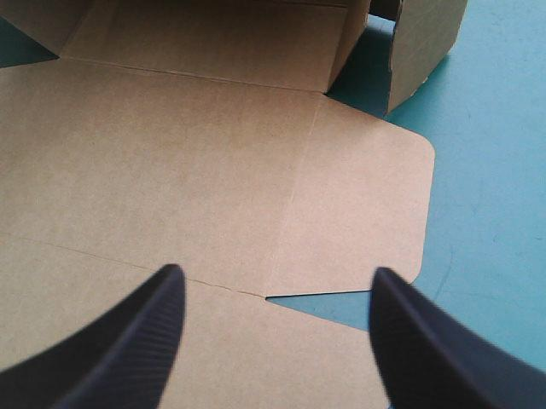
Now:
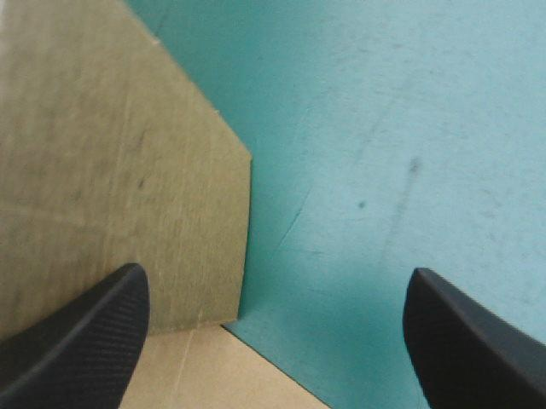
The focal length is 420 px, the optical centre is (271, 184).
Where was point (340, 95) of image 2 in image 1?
out of view
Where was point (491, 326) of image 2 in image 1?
on the gripper
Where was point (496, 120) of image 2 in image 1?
out of view
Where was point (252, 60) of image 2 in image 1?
out of view
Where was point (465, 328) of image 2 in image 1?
on the gripper
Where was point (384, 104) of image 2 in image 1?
out of view
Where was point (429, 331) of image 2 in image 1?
on the gripper
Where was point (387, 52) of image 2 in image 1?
out of view
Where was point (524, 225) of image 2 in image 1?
[522, 23]
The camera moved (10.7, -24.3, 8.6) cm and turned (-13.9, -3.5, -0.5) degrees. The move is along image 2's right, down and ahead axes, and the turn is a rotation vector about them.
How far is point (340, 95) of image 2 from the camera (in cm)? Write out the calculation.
In image 1: out of view, so can't triangulate
Estimated depth ≈ 26.0 cm
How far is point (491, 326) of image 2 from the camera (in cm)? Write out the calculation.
In image 1: it moves with the camera, so can't triangulate
Estimated depth ≈ 8.8 cm
